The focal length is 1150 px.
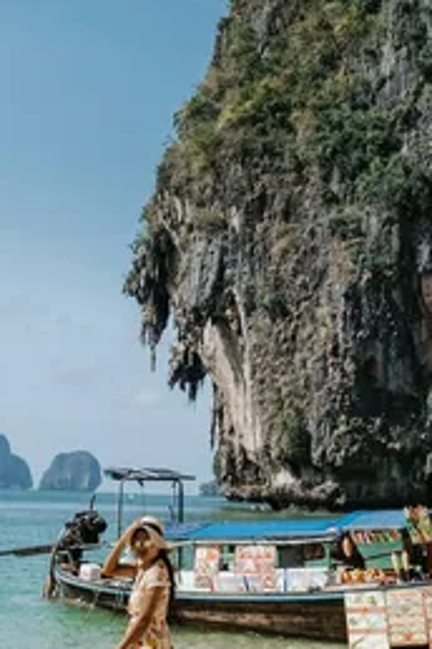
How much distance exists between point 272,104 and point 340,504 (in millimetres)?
17734

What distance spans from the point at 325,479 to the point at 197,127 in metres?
17.5

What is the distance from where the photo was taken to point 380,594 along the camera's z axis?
15331 millimetres

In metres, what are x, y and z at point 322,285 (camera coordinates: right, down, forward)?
(4.43, -1.62, 47.59)

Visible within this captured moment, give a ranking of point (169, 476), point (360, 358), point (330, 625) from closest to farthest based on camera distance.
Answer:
point (330, 625), point (169, 476), point (360, 358)

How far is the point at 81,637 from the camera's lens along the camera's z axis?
1773 cm

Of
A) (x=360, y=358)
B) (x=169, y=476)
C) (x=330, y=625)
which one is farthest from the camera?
(x=360, y=358)

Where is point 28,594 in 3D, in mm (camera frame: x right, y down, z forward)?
(-3938, 5699, 24676)

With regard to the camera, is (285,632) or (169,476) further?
(169,476)

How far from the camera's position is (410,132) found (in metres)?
48.5

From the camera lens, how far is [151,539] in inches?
289

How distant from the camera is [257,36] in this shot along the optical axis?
55.9 metres

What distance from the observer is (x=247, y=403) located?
50.3m

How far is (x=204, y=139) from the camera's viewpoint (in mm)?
51758

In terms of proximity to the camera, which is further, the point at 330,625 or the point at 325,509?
the point at 325,509

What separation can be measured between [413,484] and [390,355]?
521 cm

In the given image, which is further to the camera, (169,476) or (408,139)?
(408,139)

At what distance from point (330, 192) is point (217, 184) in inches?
214

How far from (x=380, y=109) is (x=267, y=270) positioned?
27.9ft

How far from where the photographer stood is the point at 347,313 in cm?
4624

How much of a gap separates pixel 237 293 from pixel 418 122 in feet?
34.8

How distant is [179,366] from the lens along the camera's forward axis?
55081 millimetres

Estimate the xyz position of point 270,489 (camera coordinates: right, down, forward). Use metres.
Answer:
(2.30, 6.96, 48.82)
